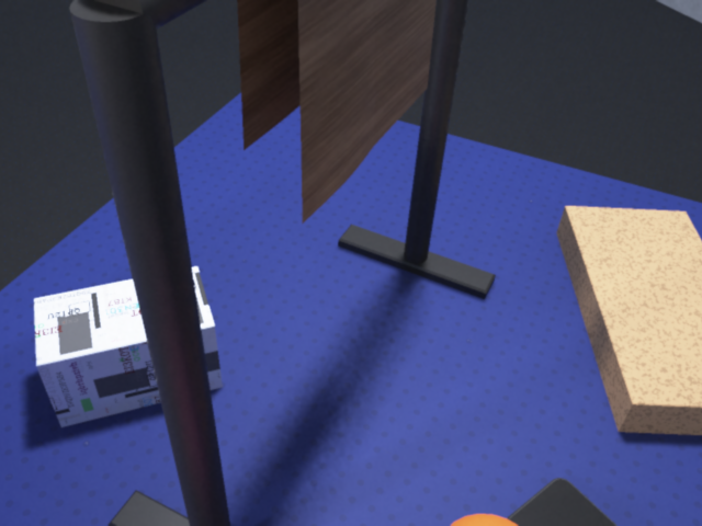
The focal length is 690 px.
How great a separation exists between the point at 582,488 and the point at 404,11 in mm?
372

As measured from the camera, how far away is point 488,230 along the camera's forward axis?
753 millimetres

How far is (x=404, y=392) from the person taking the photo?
58.7 centimetres

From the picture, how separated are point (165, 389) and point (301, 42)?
0.169 metres

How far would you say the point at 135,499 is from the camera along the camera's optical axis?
493 millimetres

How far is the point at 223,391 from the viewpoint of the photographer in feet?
1.901

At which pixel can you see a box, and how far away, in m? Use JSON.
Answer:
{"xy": [104, 351], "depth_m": 0.509}

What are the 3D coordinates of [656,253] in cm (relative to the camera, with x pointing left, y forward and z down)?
(-29.8, 67.7, -0.9)

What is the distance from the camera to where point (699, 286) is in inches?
25.37

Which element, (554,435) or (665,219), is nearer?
(554,435)

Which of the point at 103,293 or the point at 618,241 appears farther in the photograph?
the point at 618,241

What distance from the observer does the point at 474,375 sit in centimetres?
60.4

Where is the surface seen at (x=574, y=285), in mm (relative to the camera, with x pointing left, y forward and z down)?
(-221, 689, 22)

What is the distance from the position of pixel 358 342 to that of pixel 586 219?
0.276m

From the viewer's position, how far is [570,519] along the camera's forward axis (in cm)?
50.0

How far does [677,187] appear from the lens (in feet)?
7.246

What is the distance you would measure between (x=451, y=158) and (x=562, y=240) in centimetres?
18.9
